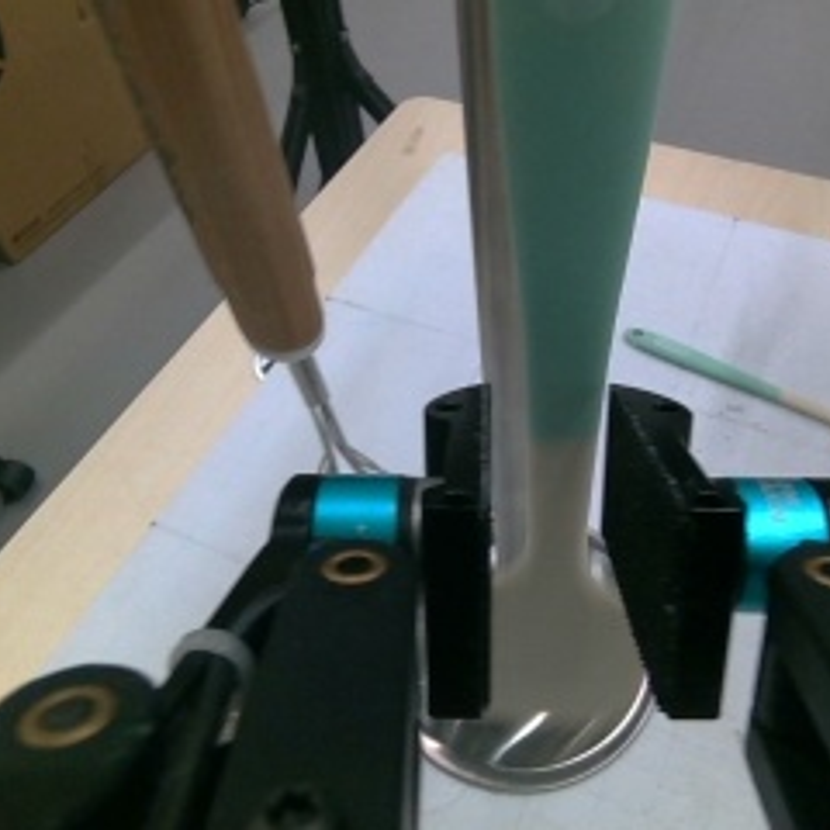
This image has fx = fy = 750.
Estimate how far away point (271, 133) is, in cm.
11.1
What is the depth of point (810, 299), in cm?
52.7
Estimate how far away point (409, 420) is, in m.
0.48
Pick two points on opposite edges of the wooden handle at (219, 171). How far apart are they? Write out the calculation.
Physical size: about 1.6 cm
Edges: (176, 189), (276, 149)
Size in the image = sqrt((276 - 176)^2 + (189 - 149)^2) = 108 px
